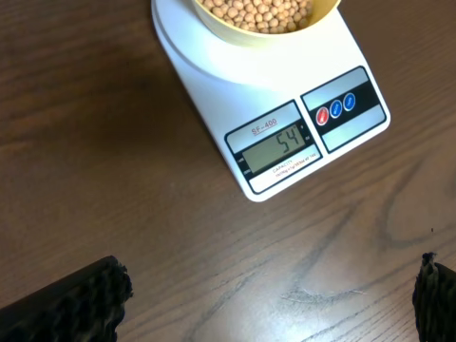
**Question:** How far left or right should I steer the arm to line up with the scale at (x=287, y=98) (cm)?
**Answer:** 1.1 centimetres to the right

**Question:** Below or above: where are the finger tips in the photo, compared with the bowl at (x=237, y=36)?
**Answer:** below

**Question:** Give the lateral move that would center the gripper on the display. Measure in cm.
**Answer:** 0.9 centimetres to the right

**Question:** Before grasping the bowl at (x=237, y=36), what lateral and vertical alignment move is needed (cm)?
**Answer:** 2.4 centimetres to the left, 6.3 centimetres up

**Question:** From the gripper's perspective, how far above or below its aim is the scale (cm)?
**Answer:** 1.4 centimetres up

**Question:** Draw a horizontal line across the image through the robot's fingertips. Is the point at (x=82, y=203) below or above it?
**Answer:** above

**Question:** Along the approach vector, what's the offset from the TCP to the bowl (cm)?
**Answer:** 14.5 centimetres

